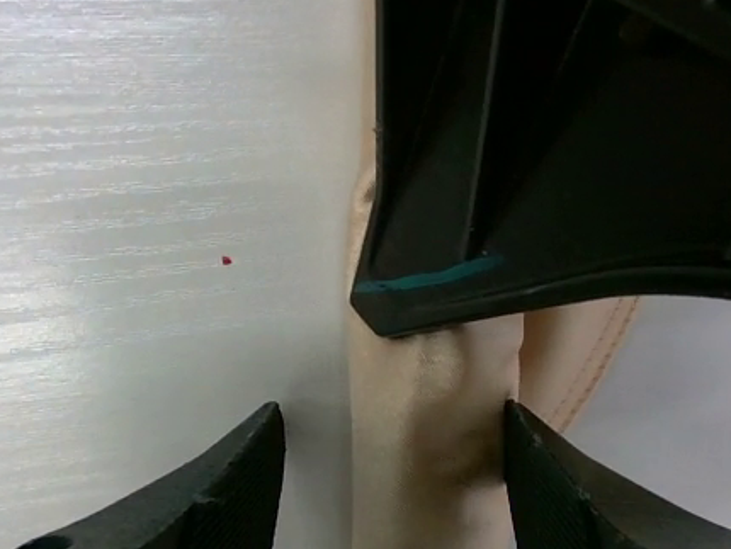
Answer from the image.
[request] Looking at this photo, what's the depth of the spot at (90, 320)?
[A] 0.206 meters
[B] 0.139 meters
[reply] [B] 0.139 meters
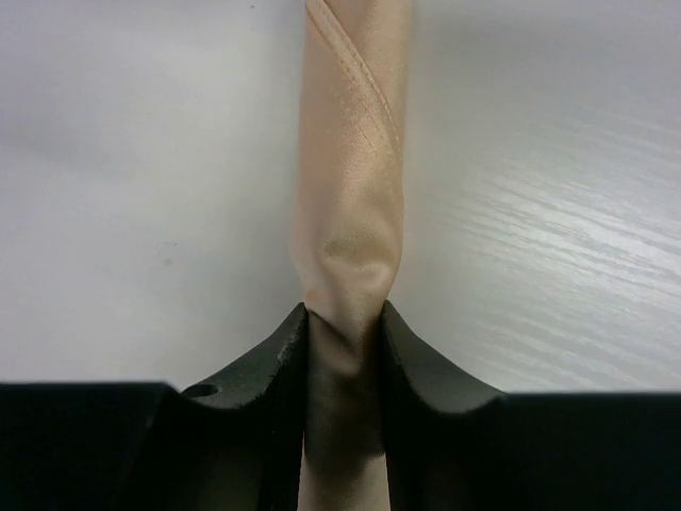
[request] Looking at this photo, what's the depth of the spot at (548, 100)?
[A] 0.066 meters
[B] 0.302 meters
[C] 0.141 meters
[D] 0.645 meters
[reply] [C] 0.141 meters
